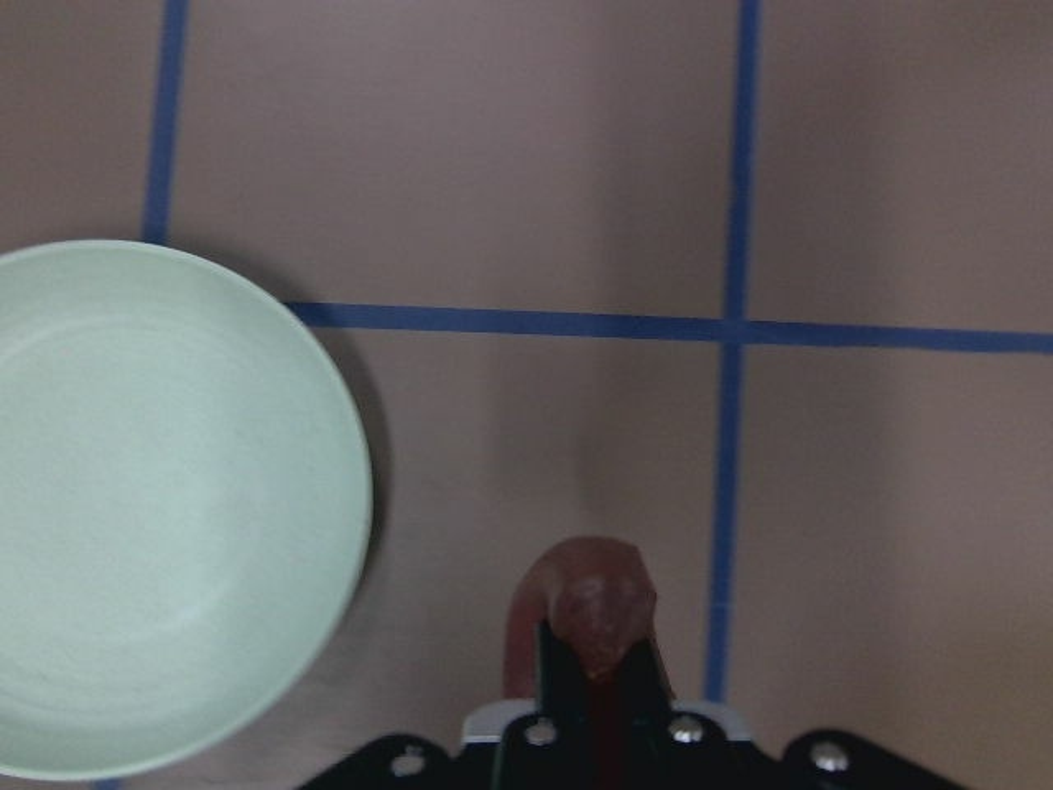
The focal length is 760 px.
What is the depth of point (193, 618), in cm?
29.9
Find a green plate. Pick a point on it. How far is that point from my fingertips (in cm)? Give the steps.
Where the fingertips would meet: at (590, 671), depth ≈ 16.0 cm
Green plate: at (185, 456), depth ≈ 30.1 cm
Ahead = object depth − fingertip depth = 30.1 − 16.0 = 14.1 cm
Right of the fingertips ≈ -14.9 cm
Down from the fingertips ≈ -3.4 cm
Straight-line distance = √(ahead² + right² + down²) = √(14.1² + (-14.9)² + (-3.4)²) = 20.8 cm
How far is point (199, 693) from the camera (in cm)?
29.4
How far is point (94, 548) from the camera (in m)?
0.297
